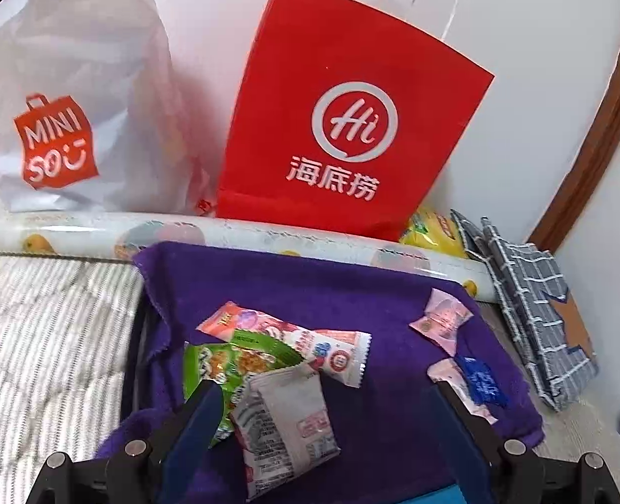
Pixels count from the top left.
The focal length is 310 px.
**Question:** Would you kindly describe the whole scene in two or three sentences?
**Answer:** A gripper is reaching over a container lined with purple cloth, in which several colourful small packets are scattered. Behind it lies a long patterned roll, with a white MINISO bag and a red bag bearing a white "Hi" logo standing against a pale wall. A quilted, light-coloured surface is visible on the left, and a grey checked item with a brown star is on the right.

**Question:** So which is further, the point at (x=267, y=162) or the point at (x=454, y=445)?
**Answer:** point at (x=267, y=162)

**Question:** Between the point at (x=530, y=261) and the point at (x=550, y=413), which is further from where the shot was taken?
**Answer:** point at (x=530, y=261)

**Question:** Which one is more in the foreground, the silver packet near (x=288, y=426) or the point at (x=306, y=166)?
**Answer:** silver packet near (x=288, y=426)

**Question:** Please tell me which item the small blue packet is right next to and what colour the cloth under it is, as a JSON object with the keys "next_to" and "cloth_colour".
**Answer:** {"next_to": "a small pink packet", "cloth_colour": "purple"}

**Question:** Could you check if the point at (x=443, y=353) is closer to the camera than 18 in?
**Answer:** Yep.

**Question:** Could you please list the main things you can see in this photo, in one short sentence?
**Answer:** There is a red bag, a white plastic bag, a long patterned roll, a yellow packet, a grey checked fabric item, and a purple cloth-lined tray holding several small snack packets.

